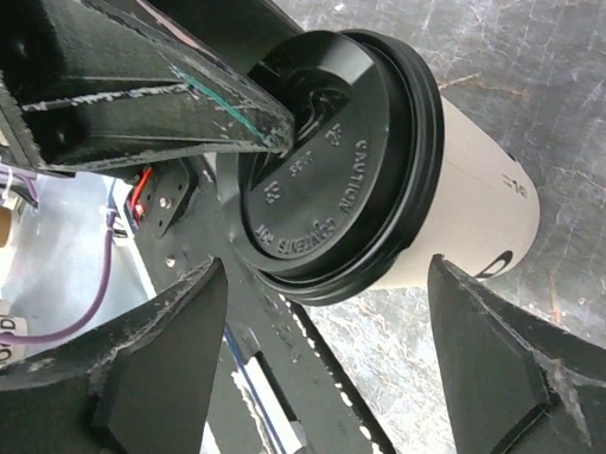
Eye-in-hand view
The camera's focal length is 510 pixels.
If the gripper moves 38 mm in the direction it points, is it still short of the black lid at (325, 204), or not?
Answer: Nope.
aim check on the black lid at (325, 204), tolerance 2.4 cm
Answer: Yep.
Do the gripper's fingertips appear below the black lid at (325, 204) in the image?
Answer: Yep.
